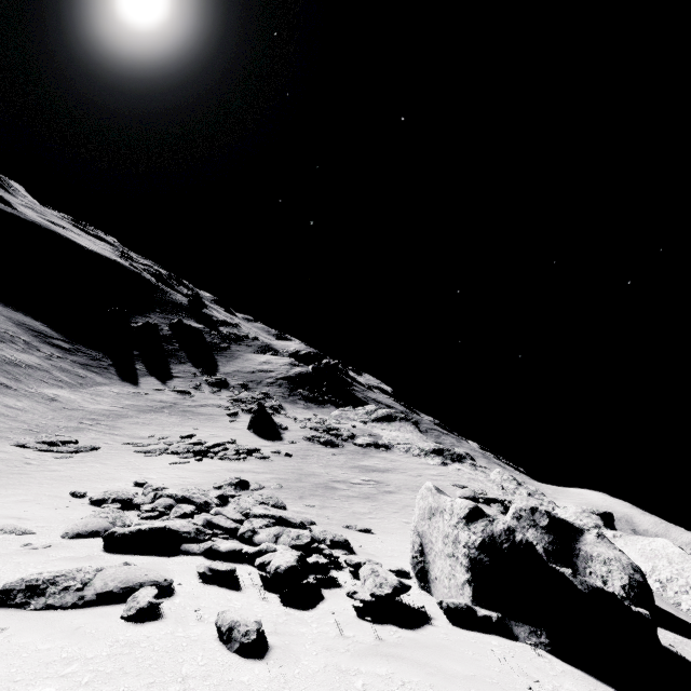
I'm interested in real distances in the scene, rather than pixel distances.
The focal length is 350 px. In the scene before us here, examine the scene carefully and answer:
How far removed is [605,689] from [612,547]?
17.8 feet

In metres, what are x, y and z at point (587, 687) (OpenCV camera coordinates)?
(2.89, 4.07, 4.11)

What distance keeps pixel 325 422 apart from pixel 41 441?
20687mm

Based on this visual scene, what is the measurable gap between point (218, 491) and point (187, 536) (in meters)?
5.74

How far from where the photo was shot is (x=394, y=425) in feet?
125

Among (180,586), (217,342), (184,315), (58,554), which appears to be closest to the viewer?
(180,586)

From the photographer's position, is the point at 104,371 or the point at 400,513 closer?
the point at 400,513

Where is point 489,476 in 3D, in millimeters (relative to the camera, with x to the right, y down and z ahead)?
(10743, 9777, 25750)

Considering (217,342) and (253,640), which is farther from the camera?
(217,342)

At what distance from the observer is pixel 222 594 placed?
546 centimetres

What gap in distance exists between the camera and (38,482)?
509 inches

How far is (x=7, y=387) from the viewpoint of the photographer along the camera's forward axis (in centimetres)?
2397

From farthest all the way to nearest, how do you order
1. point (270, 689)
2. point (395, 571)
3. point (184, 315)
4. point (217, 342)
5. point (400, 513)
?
1. point (184, 315)
2. point (217, 342)
3. point (400, 513)
4. point (395, 571)
5. point (270, 689)

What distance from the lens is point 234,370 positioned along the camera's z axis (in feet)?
151

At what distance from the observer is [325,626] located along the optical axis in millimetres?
4727

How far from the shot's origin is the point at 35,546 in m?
6.62

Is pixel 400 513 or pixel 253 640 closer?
pixel 253 640

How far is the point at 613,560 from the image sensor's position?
7.93 metres

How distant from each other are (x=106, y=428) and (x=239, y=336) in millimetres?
37847

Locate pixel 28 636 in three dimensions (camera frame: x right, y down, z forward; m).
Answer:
(-3.44, 3.15, 3.75)

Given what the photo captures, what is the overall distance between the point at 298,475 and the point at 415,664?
584 inches

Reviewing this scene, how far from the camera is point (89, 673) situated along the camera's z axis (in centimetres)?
323

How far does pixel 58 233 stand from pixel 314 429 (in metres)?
69.5
